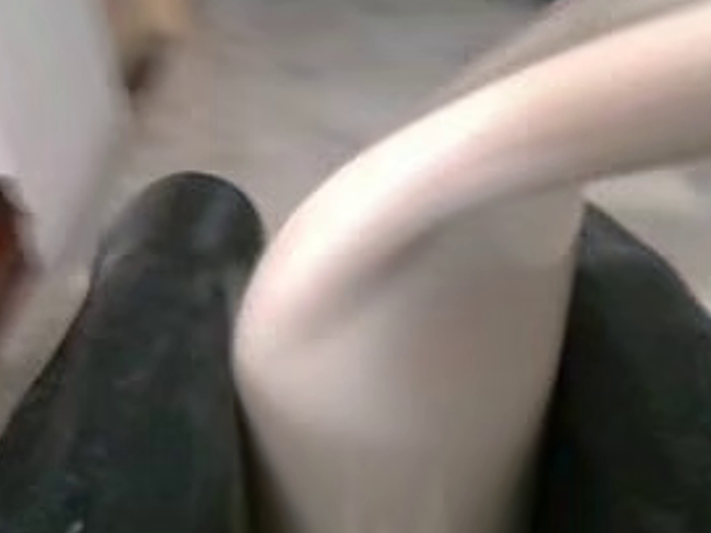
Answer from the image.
(1) The surface at (596, 376) and the surface at (276, 258): distance?
Solution: 2.1 centimetres
(2) What distance separates the surface at (547, 508) from the camera?
A: 7.1 centimetres
B: 4.2 centimetres
Solution: A: 7.1 centimetres
(3) The surface at (547, 508) and the surface at (486, 463): distance?
Solution: 0.6 centimetres
(4) Report the depth value at the surface at (276, 258).
A: 6.4 centimetres
B: 4.3 centimetres
Solution: A: 6.4 centimetres
(5) i need the depth for the surface at (596, 376)
A: 6.8 centimetres
B: 1.5 centimetres
C: 0.7 centimetres
D: 3.2 centimetres
Solution: A: 6.8 centimetres
(6) Please compute the straight-line distance between the surface at (531, 242) and the surface at (505, 234).
Solution: 0.2 centimetres
(7) How far is the surface at (531, 242) from where the picture was taken?
A: 6.3 centimetres
B: 3.0 centimetres
C: 13.1 centimetres
Solution: A: 6.3 centimetres
(8) What is the depth value of the surface at (486, 463)?
A: 6.8 centimetres
B: 4.1 centimetres
Solution: A: 6.8 centimetres
